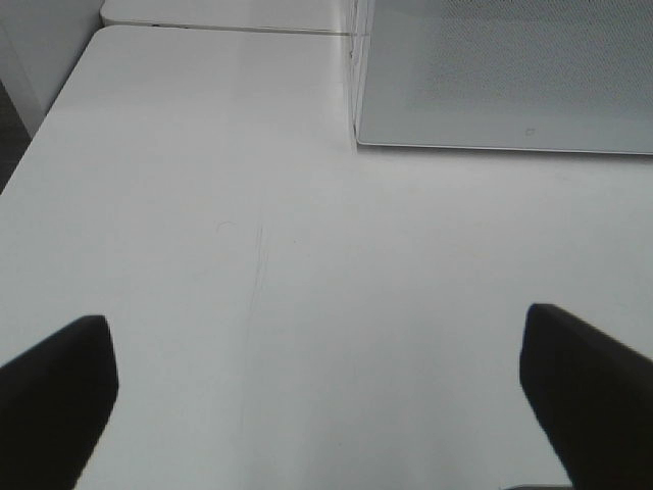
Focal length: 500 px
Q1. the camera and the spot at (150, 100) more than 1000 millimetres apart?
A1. No

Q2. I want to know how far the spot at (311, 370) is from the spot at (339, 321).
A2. 46 millimetres

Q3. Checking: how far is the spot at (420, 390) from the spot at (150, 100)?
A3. 437 millimetres

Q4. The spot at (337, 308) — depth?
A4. 407 millimetres

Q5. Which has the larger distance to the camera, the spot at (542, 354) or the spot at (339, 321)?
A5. The spot at (339, 321)

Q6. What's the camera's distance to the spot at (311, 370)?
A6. 372 millimetres

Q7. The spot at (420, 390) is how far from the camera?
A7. 364 millimetres

